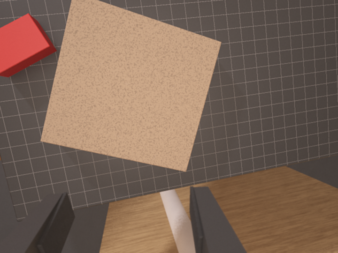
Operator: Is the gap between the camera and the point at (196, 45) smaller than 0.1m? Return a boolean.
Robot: false
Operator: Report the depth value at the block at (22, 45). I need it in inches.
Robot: 10.1in
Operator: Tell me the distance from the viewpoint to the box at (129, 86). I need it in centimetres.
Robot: 26.7cm
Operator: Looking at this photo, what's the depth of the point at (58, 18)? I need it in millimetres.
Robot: 285mm
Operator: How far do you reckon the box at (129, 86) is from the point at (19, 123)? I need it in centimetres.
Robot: 15.6cm
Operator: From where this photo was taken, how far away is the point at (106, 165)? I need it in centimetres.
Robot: 31.7cm
